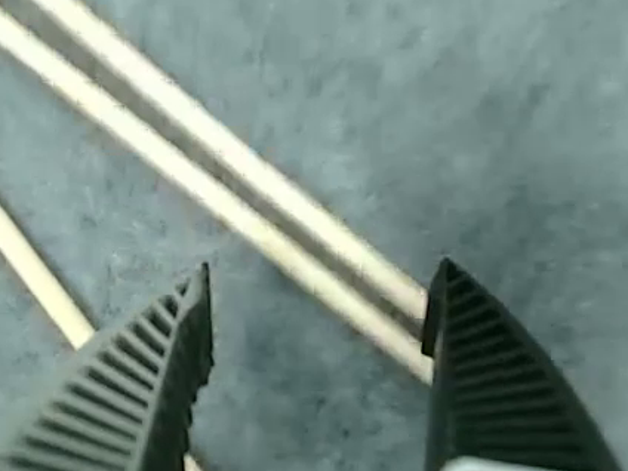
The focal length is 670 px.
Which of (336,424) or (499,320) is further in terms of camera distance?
(336,424)

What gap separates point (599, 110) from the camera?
0.181 metres

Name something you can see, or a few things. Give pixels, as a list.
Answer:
- single chopstick (9, 239)

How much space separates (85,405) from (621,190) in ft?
0.491

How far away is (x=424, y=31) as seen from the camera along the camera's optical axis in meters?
0.174

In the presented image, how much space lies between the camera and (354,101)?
17.5cm

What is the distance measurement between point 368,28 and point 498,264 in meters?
0.071

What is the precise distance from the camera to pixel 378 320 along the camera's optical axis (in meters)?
0.174

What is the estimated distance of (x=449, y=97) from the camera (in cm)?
17.7

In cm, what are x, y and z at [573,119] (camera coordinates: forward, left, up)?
(18.1, -6.8, 3.1)

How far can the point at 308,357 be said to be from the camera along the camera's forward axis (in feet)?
0.581

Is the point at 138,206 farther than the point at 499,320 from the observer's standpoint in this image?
Yes

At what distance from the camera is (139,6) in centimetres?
16.5

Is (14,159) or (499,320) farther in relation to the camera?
(14,159)

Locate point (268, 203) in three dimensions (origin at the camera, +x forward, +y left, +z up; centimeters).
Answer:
(17.2, 1.2, 0.8)

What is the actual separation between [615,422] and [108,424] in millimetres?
149

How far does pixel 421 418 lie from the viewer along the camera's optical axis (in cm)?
18.3

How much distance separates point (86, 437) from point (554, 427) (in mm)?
60
